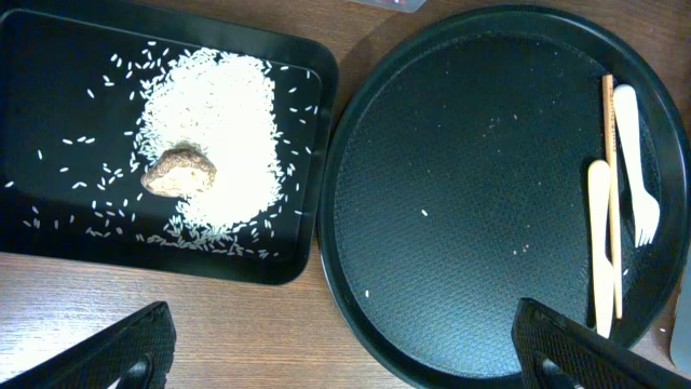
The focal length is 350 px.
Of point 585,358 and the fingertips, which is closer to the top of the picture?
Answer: The fingertips
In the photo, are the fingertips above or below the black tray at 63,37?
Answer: Below
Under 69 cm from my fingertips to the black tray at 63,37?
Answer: Yes
